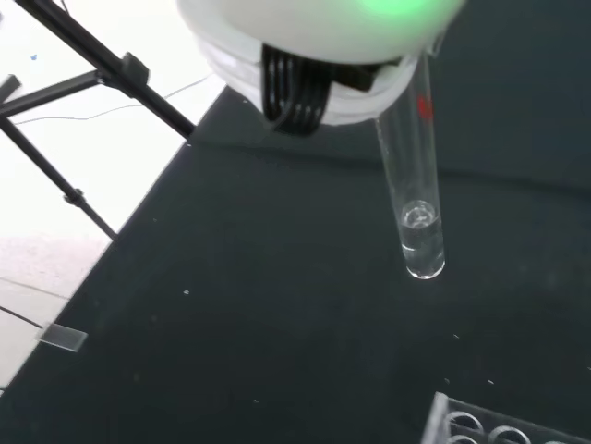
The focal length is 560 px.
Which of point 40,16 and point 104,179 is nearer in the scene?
point 40,16

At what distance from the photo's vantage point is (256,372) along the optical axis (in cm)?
42.3

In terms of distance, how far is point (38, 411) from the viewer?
0.445 m

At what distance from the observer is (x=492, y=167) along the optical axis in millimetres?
496

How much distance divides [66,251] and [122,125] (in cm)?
58.4

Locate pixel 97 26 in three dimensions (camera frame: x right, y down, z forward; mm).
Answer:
(-939, -920, 2665)

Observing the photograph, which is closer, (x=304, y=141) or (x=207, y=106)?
(x=304, y=141)

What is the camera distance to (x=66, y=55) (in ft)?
8.405

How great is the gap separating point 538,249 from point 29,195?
1.918m

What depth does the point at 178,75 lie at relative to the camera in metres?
2.240

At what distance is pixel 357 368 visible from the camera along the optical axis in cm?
40.6

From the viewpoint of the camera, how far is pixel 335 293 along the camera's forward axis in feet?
1.477

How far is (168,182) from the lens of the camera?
22.92 inches

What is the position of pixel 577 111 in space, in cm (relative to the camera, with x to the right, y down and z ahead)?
(25.2, -10.1, 51.5)

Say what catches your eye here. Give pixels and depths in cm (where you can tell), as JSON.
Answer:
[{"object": "rack", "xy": [500, 427], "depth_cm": 29.3}, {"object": "clear glass test tube", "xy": [414, 190]}]

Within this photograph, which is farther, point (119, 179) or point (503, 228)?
point (119, 179)

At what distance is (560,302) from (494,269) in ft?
0.167

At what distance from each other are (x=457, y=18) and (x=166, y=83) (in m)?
1.750
